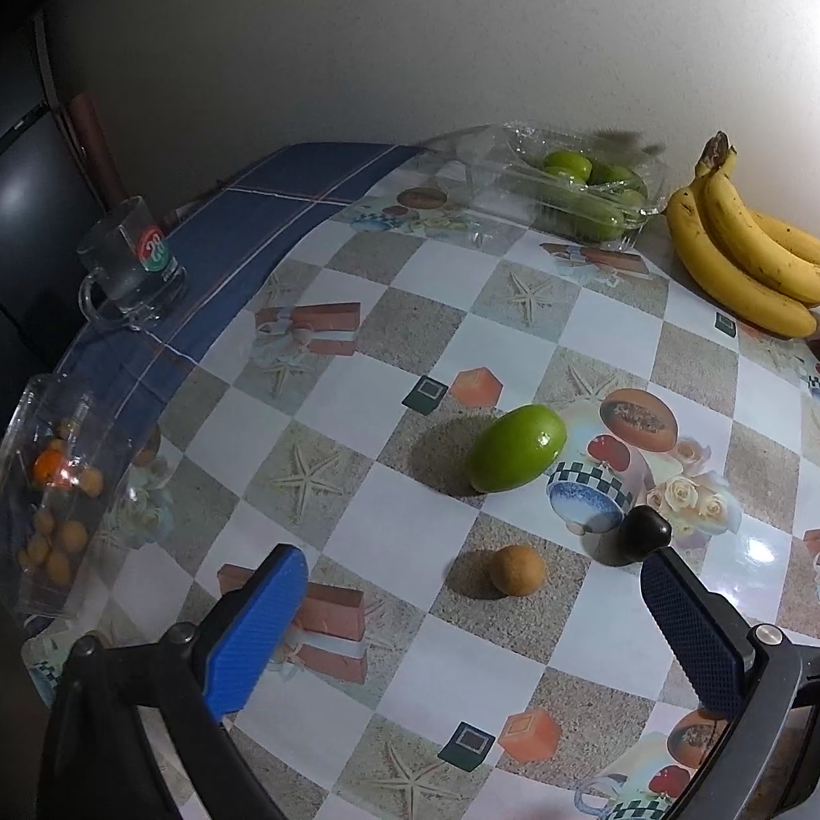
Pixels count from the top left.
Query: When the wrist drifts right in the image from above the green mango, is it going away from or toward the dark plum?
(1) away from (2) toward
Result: (2)
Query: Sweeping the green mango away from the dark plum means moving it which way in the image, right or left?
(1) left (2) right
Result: (1)
